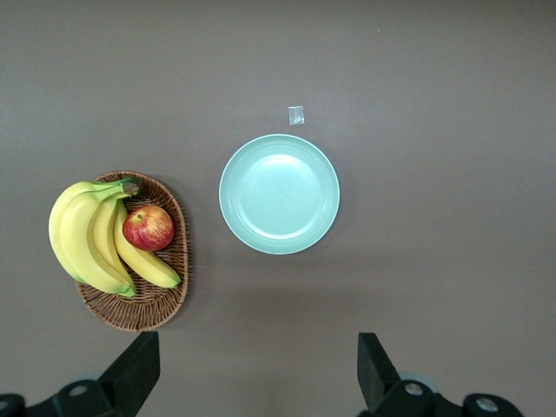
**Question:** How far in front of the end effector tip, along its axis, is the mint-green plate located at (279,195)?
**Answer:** I'd say 0.410 m.

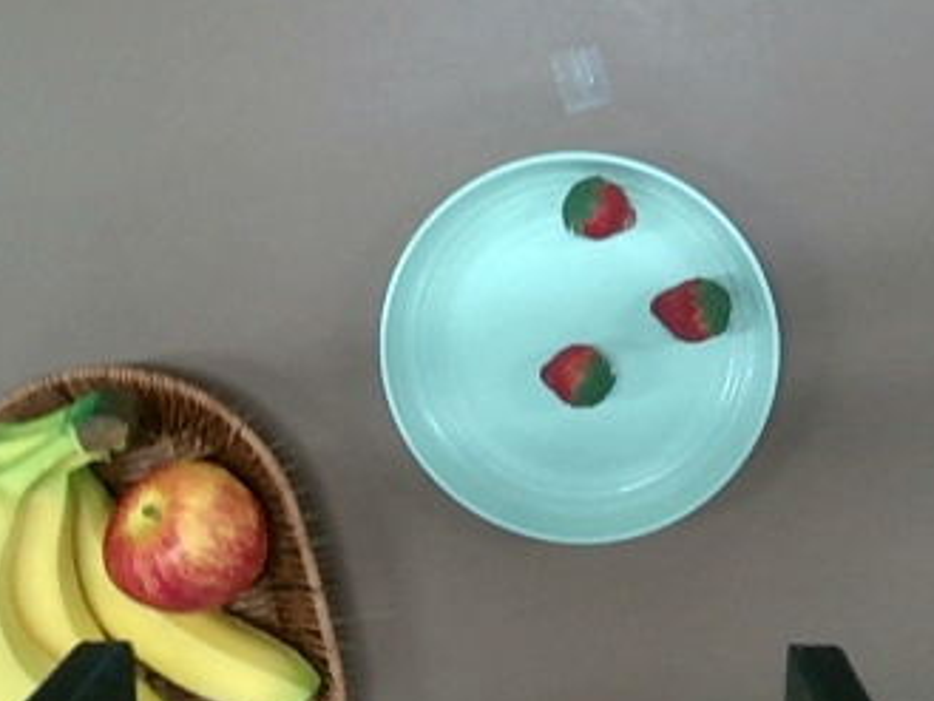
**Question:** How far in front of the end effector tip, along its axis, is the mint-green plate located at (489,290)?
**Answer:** I'd say 0.401 m.

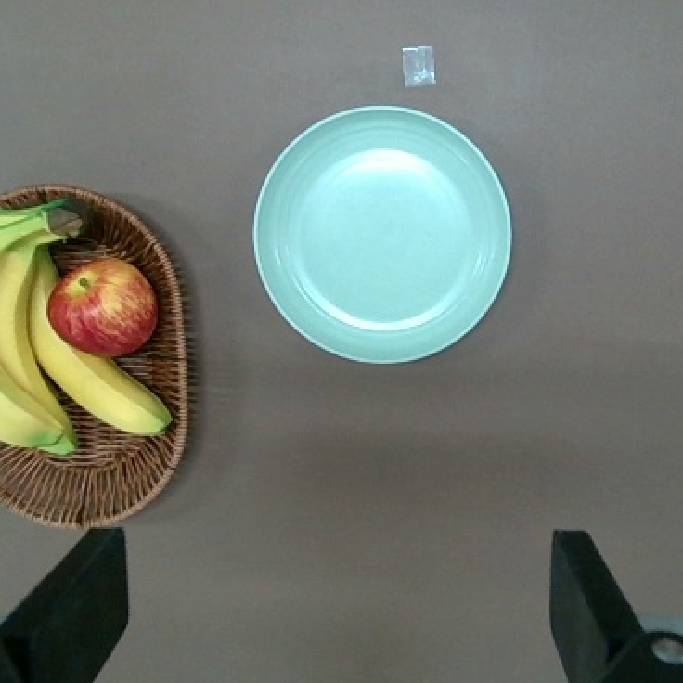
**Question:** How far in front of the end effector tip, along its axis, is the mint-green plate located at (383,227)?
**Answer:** I'd say 0.410 m.

